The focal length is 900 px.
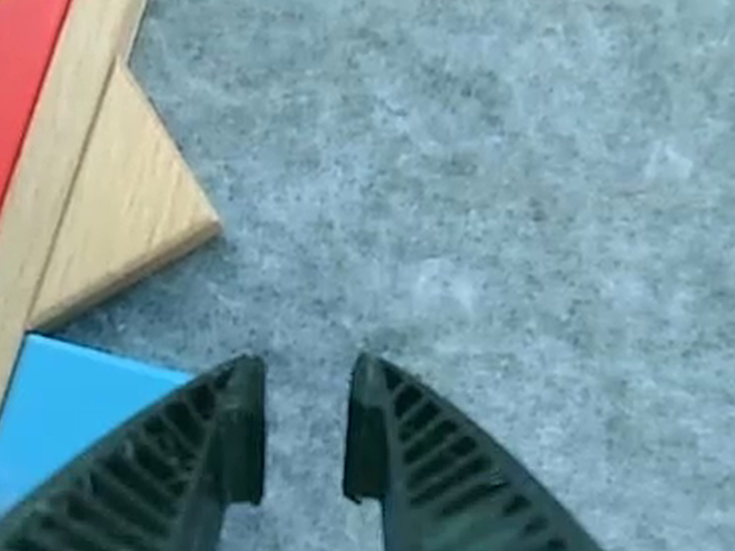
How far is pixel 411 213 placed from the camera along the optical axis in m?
0.15

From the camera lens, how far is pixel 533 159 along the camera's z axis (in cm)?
15.5

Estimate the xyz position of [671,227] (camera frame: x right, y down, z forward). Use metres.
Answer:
(0.051, -0.008, 0.154)

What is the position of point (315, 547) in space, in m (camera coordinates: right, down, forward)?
(-0.008, 0.041, 0.141)

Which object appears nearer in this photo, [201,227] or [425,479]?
[425,479]

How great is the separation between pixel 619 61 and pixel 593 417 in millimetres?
62

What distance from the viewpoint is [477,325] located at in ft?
0.49

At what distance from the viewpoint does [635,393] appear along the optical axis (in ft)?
0.49

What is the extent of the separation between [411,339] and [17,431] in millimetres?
62

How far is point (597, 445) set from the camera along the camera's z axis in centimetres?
14.7

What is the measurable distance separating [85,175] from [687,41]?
0.11 m

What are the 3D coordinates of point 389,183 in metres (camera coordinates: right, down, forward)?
(0.004, -0.016, 0.152)

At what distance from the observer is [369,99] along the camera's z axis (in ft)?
0.51

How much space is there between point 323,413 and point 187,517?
0.05 metres

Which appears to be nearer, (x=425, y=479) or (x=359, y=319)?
(x=425, y=479)

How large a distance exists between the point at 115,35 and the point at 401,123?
0.05 metres

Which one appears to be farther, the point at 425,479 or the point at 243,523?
the point at 243,523

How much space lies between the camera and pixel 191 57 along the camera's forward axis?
15.5 cm

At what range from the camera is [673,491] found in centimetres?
14.6

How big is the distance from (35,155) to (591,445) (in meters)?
0.10

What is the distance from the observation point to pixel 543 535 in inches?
3.69
